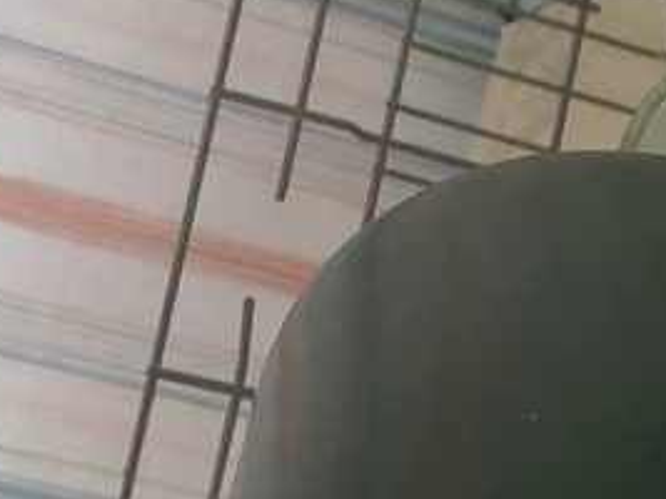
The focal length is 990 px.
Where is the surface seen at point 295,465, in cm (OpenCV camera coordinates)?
(-0.3, 1.8, 8.4)

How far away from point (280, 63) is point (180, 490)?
1.165 ft

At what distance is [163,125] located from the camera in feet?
2.540

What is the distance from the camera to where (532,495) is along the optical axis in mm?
66

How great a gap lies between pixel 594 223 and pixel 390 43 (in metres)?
0.740

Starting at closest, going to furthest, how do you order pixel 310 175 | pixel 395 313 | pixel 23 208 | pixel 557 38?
pixel 395 313
pixel 557 38
pixel 23 208
pixel 310 175

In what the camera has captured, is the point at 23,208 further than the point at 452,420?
Yes

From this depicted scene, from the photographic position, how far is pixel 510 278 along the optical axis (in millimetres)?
92

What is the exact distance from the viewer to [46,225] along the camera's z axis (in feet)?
2.465

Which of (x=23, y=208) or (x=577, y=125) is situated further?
(x=23, y=208)

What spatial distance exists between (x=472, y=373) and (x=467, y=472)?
0.012 metres

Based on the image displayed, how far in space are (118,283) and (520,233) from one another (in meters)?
0.696

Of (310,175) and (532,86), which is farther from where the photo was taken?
(310,175)

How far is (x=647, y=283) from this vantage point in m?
0.086

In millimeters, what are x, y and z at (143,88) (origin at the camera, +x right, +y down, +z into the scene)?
(-150, -127, 768)

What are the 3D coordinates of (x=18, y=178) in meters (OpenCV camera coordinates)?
(-0.245, -0.056, 0.744)

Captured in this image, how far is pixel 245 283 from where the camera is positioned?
2.616 feet

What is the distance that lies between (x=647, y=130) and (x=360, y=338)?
17.9cm

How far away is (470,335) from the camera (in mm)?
85

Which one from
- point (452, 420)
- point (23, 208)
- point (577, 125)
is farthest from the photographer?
point (23, 208)

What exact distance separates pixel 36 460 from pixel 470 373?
0.736 m

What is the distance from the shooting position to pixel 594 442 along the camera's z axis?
6.9 centimetres

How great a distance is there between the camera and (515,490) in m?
0.067
